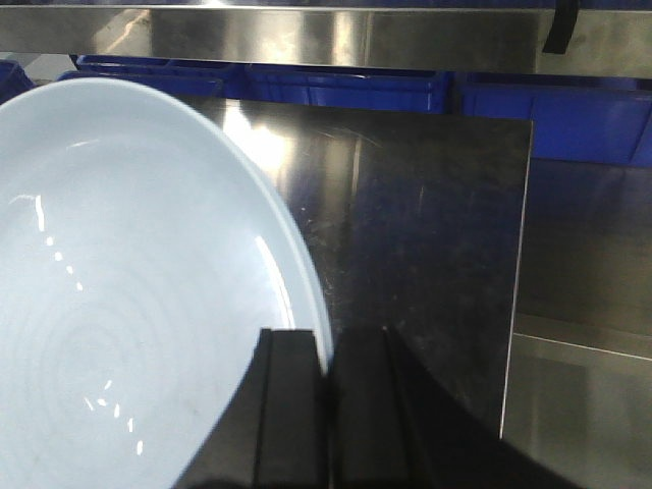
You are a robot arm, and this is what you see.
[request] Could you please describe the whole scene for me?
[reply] A smooth, shiny, pale white round dish-like object fills the left side of the view, with dark gripper fingers at the bottom edge. Behind it is a dark, reflective surface beside shiny metal-looking surfaces. Blue containers and a horizontal metallic bar appear toward the top.
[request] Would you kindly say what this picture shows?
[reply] It shows a close-up of a glossy, pale white round dish-like object by a dark gripper, with a dark reflective surface, metallic surfaces and blue containers behind it.
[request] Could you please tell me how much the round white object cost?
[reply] Sorry, I can't tell from the photo.
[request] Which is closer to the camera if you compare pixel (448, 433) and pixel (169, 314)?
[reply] Pixel (448, 433)
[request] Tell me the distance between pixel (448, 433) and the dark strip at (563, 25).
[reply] Approx. 40.1 cm
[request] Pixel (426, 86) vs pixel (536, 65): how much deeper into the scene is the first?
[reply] Approx. 49.7 cm
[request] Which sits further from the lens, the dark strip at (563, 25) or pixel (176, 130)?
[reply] The dark strip at (563, 25)
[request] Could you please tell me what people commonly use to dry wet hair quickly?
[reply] A hair dryer.
